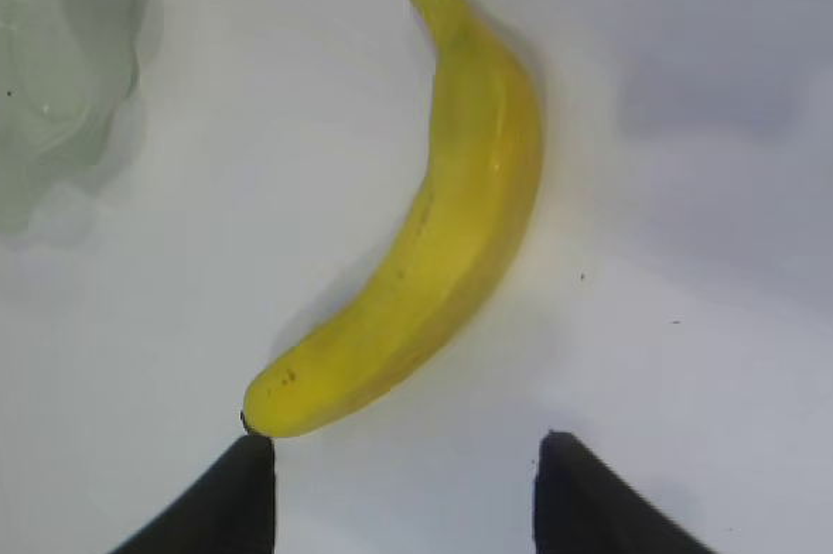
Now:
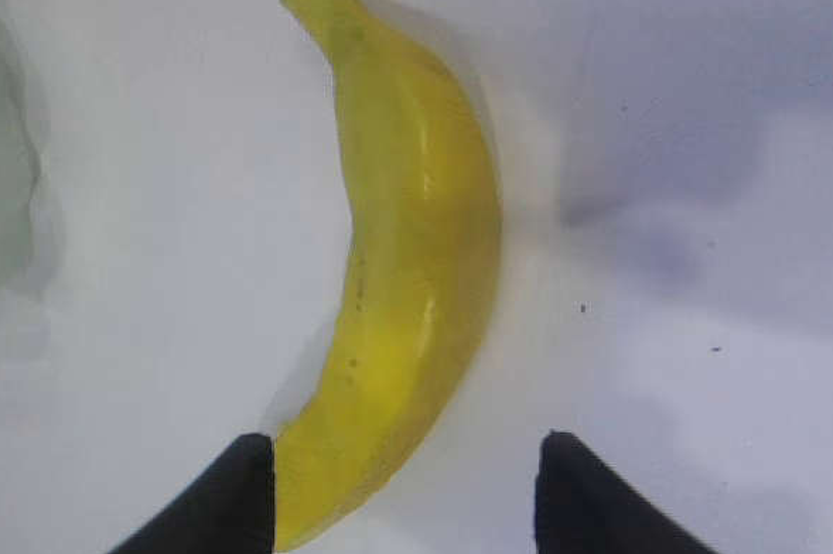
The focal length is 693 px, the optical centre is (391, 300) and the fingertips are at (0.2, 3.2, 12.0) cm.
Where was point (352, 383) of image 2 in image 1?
[395, 292]
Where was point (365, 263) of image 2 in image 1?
[434, 198]
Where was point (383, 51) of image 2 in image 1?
[483, 50]
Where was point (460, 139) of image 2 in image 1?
[524, 131]
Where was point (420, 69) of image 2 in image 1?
[510, 71]
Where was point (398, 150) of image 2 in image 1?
[479, 125]
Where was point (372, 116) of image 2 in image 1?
[464, 96]
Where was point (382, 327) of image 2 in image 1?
[433, 250]
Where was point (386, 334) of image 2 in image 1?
[435, 257]
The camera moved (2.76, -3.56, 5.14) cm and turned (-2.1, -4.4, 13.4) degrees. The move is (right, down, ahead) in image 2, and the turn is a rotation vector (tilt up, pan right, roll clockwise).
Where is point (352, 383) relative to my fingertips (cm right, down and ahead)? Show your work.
Same point in image 1: (395, 292)
Lens distortion: small
With the camera's turn undone = (395, 292) rotated by (2.1, 4.4, -13.4) degrees = (443, 260)
Shift in y = 260 − 383 = -123 px
Pixels from centre = 260 − 300 = -40 px
Depth = (focal length × move down − pixels from centre × move ahead) ÷ shift = (693 × (-3.56) − (-40) × 5.14) ÷ (-123) = (-2467.08 − (-205.6)) ÷ (-123) = -2261.48 ÷ (-123) = 18.4 cm
Right of the camera = (x − centre x) × depth ÷ focal length = (352 − 391) × 18.4 ÷ 693 = -1.0 cm
Down from the camera = (y − centre y) × depth ÷ focal length = (383 − 300) × 18.4 ÷ 693 = 2.2 cm
From the fingertips = (right, down, depth) − fingertips = (-1.0, 2.2, 18.4) − (0.2, 3.2, 12.0) = (-1.2, -1.0, 6.4) cm
Is that point where the fingertips would close? no
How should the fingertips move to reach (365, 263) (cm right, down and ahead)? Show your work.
Same point in image 1: (434, 198)
Lens distortion: small
With the camera's turn undone = (434, 198) rotated by (2.1, 4.4, -13.4) degrees = (460, 158)
Shift in y = 158 − 263 = -105 px
Pixels from centre = 158 − 300 = -142 px
Depth = (focal length × move down − pixels from centre × move ahead) ÷ shift = (693 × (-3.56) − (-142) × 5.14) ÷ (-105) = (-2467.08 − (-729.88)) ÷ (-105) = -1737.2 ÷ (-105) = 16.5 cm
Right of the camera = (x − centre x) × depth ÷ focal length = (365 − 391) × 16.5 ÷ 693 = -0.6 cm
Down from the camera = (y − centre y) × depth ÷ focal length = (263 − 300) × 16.5 ÷ 693 = -0.9 cm
From the fingertips = (right, down, depth) − fingertips = (-0.6, -0.9, 16.5) − (0.2, 3.2, 12.0) = (-0.8, -4.1, 4.5) cm
Is that point where the fingertips would close? no
